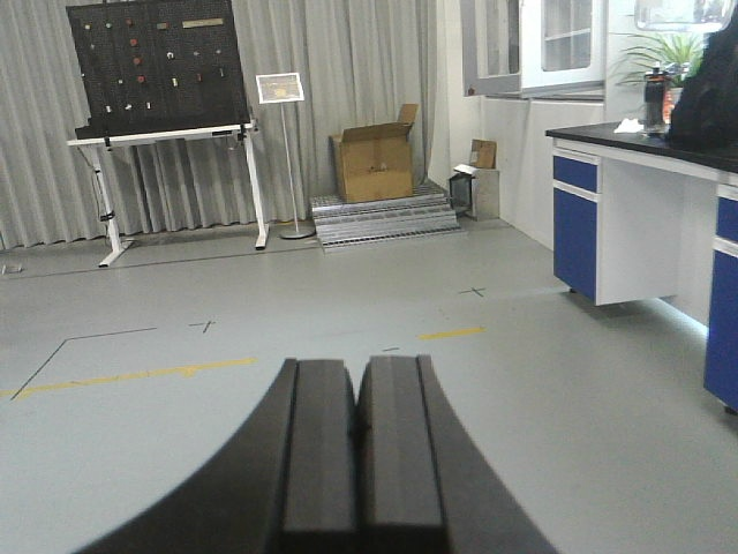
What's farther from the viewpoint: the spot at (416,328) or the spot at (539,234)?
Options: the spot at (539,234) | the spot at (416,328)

the spot at (539,234)

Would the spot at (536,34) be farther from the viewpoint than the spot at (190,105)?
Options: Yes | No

No

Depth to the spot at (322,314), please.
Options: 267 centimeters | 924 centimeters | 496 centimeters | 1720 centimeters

267 centimeters

